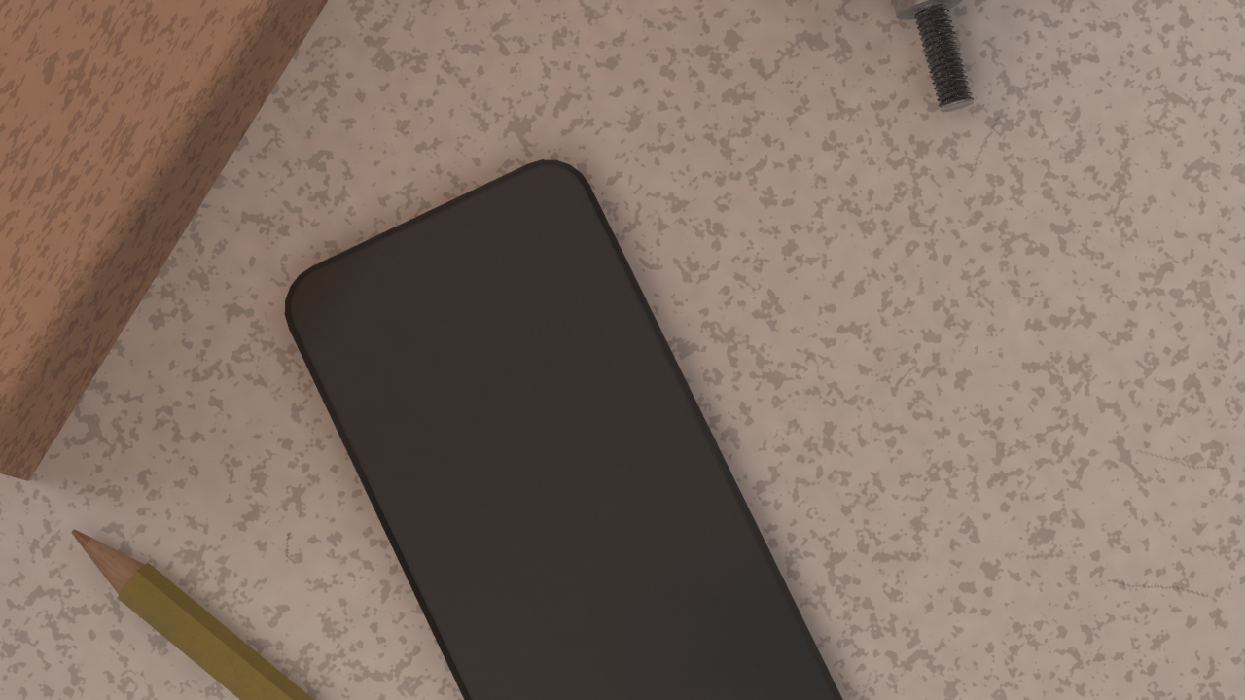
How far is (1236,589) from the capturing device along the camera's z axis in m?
0.512

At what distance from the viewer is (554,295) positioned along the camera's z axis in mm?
511

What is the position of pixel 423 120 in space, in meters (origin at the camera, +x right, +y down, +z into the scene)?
(-0.044, -0.051, 0.524)

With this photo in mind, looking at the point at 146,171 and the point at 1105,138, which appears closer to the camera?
the point at 146,171

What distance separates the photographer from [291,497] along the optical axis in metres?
0.513

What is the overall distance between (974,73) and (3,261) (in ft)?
0.727

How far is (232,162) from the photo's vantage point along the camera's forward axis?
0.522 m

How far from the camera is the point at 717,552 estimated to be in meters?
0.504

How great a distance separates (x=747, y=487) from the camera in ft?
1.686

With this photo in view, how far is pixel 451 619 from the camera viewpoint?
19.76 inches

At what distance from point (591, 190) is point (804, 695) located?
11.8 cm

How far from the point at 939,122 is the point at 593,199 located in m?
0.079

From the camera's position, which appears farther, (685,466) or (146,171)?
(685,466)

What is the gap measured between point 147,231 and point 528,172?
8.3cm

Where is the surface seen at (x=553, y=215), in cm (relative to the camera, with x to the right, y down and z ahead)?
(-1.5, -2.9, 51.3)

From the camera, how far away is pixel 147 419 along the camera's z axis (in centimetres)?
51.5
